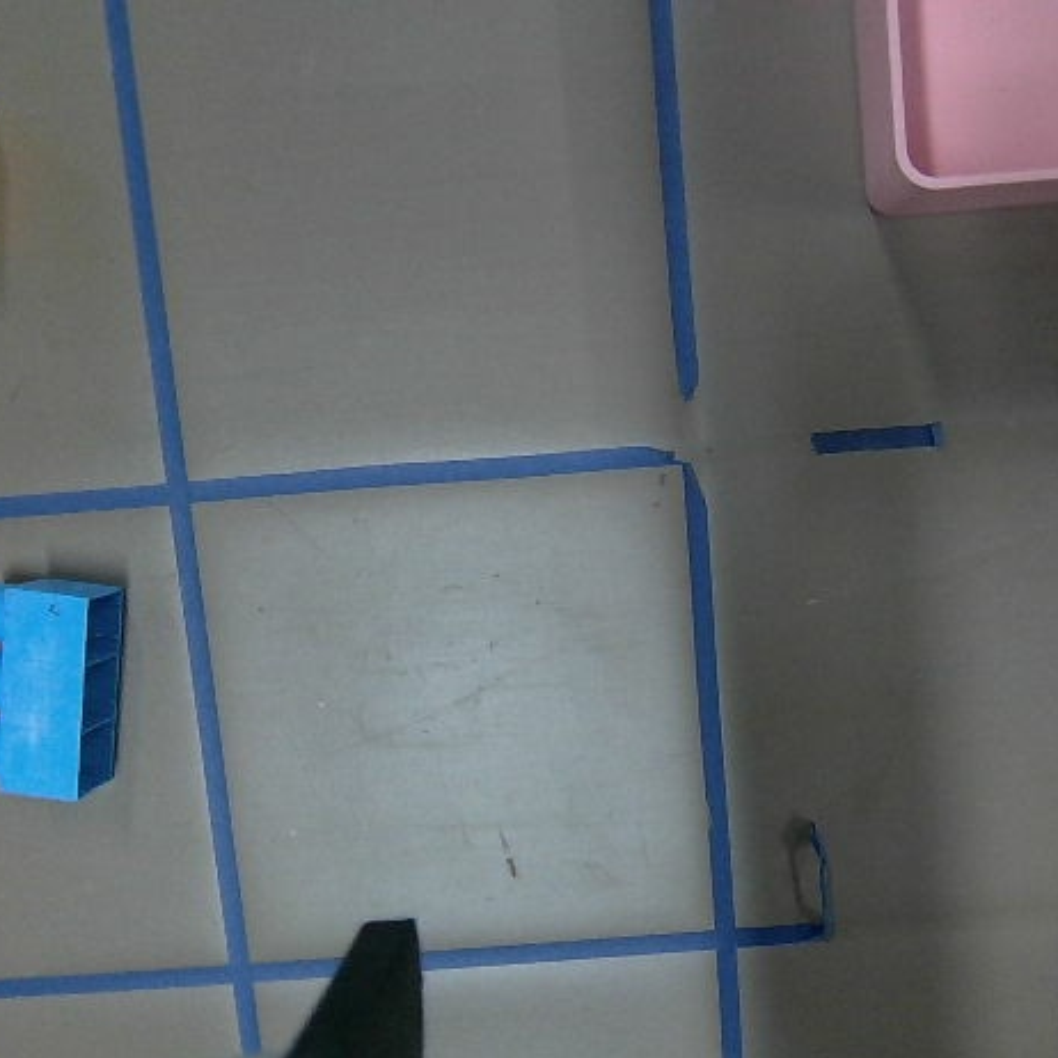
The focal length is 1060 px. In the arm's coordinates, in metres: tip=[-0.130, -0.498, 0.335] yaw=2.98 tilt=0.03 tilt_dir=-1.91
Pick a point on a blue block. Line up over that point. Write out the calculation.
Blue block: at (46, 685)
Going straight down, the gripper lands at: (698, 615)
Error right in the picture ~ -0.294 m
Error up in the picture ~ -0.020 m
Picture right, in the arm's axes = (cos(yaw), sin(yaw)) = (cos(2.98), sin(2.98)) = (-0.987, 0.161)
Picture up, in the arm's axes = (-sin(yaw), cos(yaw)) = (-0.161, -0.987)
Move = error right * picture right + error up * picture up = -0.294 * (-0.987, 0.161) + (-0.020) * (-0.161, -0.987) = (0.293, -0.028) m
Target = tip + move = (-0.130, -0.498) + (0.293, -0.028) = (0.163, -0.526) m
Distance to move = sqrt(0.293**2 + (-0.028)**2) = 0.294 m
Already lined up (within 0.02 m)? 0.294 >= 0.02, so no
